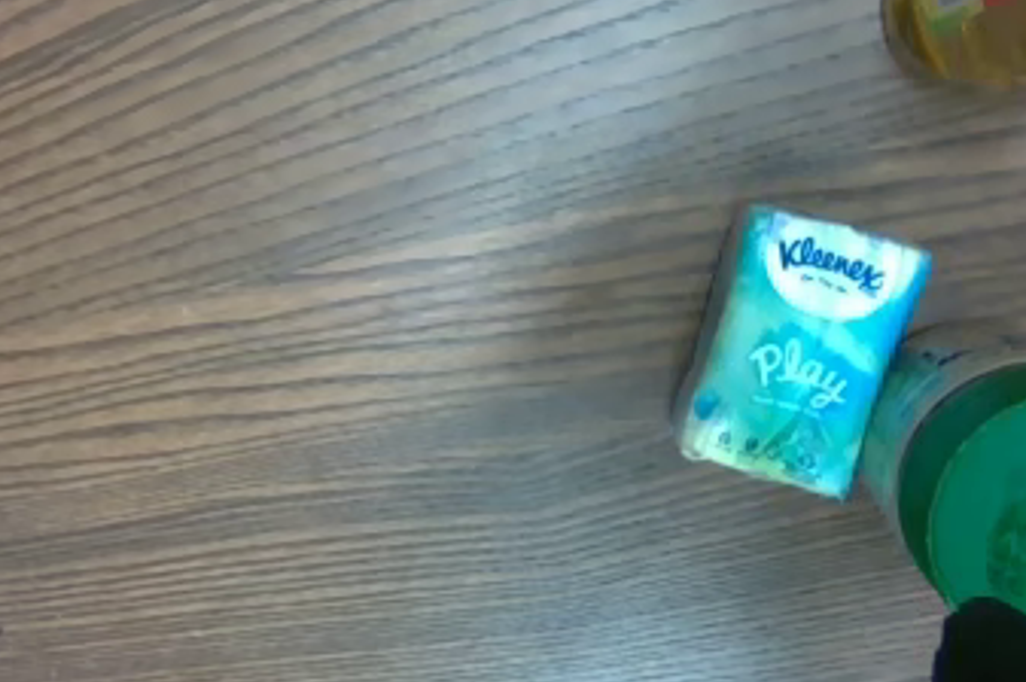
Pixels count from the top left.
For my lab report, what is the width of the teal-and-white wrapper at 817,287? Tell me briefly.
Measured across, the teal-and-white wrapper at 817,287 comes to 4.9 centimeters.
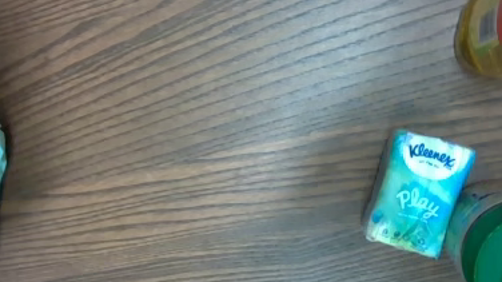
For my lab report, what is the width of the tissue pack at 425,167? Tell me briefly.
Measured across, the tissue pack at 425,167 comes to 5.0 centimeters.
